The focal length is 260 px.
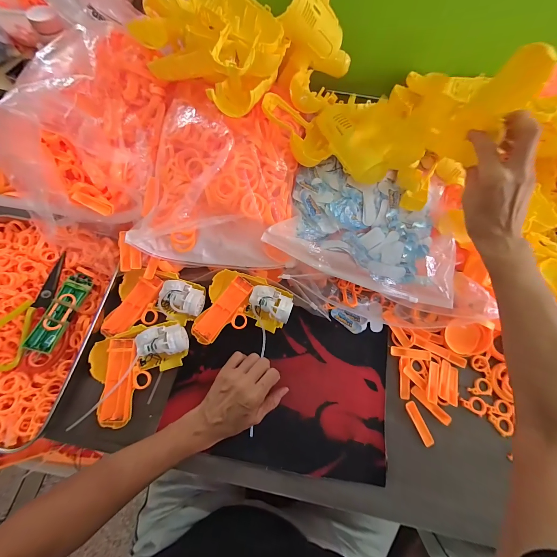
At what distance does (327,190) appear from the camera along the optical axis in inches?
15.85

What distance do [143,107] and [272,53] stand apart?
21.2 centimetres

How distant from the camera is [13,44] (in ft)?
2.047

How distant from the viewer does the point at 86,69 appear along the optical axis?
1.096 feet

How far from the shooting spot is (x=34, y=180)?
356 mm

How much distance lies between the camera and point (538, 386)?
262 millimetres

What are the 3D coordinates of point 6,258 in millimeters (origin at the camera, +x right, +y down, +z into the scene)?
(-405, -30, 392)

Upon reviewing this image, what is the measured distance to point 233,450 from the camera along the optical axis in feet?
1.208

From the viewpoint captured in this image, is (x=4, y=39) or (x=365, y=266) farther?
(x=4, y=39)

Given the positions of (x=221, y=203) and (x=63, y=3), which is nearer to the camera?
(x=221, y=203)

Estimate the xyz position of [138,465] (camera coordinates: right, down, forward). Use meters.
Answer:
(-0.159, 0.213, 0.300)

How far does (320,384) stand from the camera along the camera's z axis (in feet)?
1.339

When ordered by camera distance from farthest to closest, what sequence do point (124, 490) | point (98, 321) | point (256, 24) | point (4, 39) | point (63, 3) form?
point (4, 39) > point (63, 3) > point (98, 321) > point (256, 24) > point (124, 490)

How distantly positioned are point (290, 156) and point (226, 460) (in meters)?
0.449

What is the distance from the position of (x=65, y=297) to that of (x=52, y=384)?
0.118 m

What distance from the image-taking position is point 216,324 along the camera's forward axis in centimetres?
41.5

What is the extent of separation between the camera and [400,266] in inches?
15.88

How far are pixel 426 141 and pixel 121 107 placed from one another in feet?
1.511

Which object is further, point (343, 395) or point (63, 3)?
point (63, 3)

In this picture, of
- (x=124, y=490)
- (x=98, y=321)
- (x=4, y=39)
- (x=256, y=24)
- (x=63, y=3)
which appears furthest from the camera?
(x=4, y=39)

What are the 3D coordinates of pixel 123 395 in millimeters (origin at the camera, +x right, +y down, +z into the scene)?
(-215, 164, 368)

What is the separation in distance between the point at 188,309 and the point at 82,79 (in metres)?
0.322

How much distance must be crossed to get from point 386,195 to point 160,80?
38.9 centimetres
